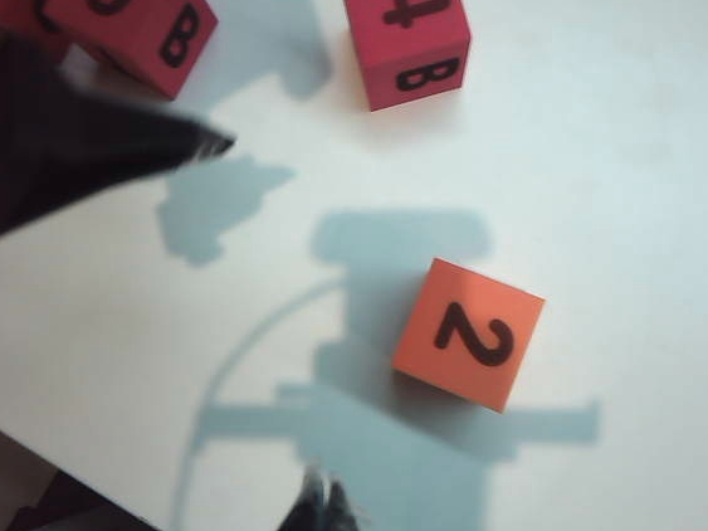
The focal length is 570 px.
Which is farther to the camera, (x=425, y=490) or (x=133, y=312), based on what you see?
(x=133, y=312)

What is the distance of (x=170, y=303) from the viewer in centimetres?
30.4

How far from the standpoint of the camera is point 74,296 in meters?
0.31

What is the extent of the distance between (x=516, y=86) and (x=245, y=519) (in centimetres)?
26.0

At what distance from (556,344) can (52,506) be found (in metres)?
0.89

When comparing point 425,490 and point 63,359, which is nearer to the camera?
point 425,490

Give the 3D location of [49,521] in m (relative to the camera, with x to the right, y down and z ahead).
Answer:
(-0.453, 0.382, 0.870)

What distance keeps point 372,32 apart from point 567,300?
0.16 metres

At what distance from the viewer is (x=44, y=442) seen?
0.30 metres

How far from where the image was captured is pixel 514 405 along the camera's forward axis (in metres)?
0.28

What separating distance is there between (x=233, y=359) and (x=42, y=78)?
0.607 feet

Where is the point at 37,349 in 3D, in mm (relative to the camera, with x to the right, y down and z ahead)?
(-166, 44, 308)

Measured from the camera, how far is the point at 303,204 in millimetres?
303

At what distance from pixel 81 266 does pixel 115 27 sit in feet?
0.40

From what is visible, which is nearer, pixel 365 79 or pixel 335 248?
pixel 365 79

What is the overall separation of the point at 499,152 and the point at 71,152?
0.21 m

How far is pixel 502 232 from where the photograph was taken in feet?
0.95

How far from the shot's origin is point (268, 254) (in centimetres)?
30.2

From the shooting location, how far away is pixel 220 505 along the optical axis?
0.945 feet

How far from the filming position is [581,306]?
28.2 cm

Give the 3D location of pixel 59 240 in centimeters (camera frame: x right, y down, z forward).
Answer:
(-15.7, -1.3, 31.5)
